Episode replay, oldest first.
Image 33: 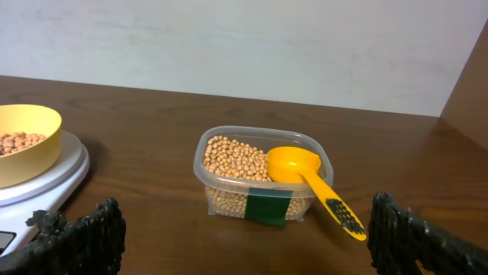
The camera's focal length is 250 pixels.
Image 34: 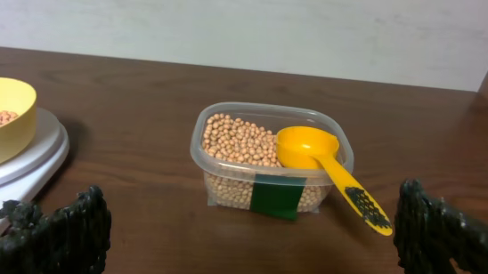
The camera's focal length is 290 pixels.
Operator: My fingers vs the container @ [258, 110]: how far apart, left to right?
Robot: 13 millimetres to the right
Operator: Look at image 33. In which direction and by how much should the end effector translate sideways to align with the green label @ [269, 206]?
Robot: 30 millimetres to the right
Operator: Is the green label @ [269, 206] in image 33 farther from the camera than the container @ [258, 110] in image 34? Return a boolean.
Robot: false
